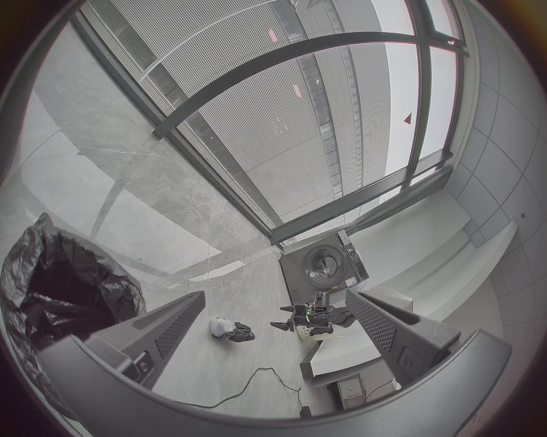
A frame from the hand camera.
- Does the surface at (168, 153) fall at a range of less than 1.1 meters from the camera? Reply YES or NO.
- YES
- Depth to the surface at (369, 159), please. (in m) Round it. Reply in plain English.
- That's 1.23 meters.
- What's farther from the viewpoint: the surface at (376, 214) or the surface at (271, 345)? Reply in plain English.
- That's the surface at (376, 214).
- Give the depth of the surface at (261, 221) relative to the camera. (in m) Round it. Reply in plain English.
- 1.56 meters from the camera.
